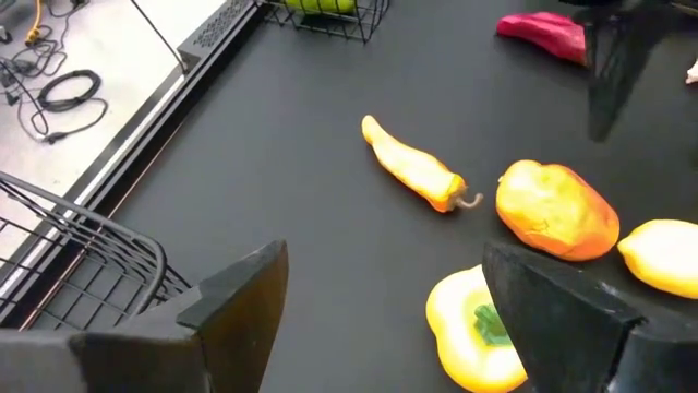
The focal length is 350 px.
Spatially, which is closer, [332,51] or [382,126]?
[382,126]

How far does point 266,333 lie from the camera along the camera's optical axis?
89 mm

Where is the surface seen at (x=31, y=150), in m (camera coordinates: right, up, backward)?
(-1.501, 0.233, -1.637)

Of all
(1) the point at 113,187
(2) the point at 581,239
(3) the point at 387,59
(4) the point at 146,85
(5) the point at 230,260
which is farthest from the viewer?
(4) the point at 146,85

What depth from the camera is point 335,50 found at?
1.461ft

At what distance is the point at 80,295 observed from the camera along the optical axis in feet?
1.053

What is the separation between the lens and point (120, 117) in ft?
5.480

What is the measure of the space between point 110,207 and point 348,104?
0.900 ft

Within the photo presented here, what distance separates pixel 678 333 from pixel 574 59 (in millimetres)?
413

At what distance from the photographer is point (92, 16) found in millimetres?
2126

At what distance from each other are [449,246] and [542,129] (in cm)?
16.1

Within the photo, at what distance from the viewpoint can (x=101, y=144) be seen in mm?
1597

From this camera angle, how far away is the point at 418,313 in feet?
0.926

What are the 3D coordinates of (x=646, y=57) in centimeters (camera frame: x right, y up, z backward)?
(15.9, 7.7, -18.9)

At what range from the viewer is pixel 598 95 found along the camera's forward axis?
21.0cm

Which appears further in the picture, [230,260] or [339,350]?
[230,260]

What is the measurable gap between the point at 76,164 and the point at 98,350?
1.943 m

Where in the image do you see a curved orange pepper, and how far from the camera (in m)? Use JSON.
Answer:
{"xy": [414, 178], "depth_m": 0.311}
